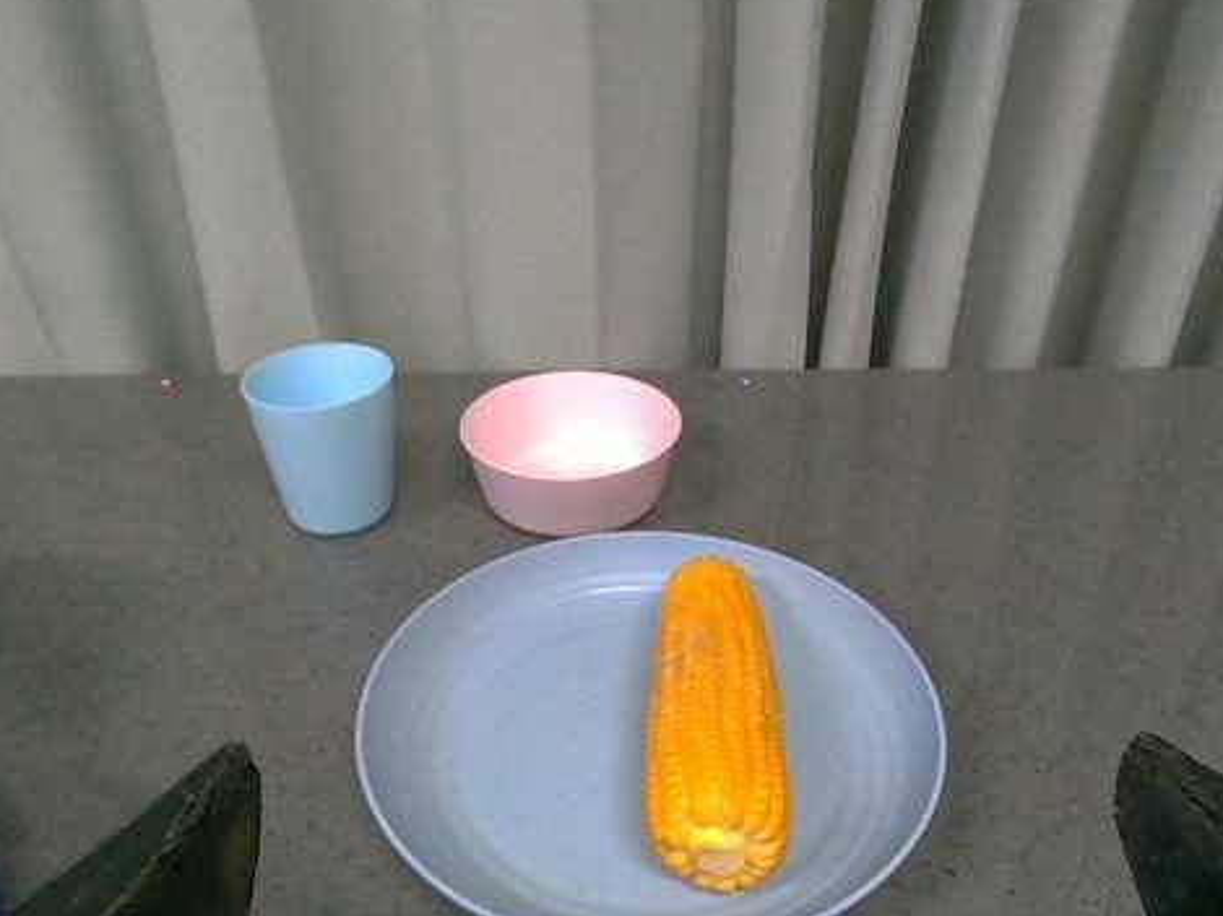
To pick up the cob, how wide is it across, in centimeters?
Around 5.0 centimeters
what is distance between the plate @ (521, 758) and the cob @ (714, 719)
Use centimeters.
Around 8.6 centimeters
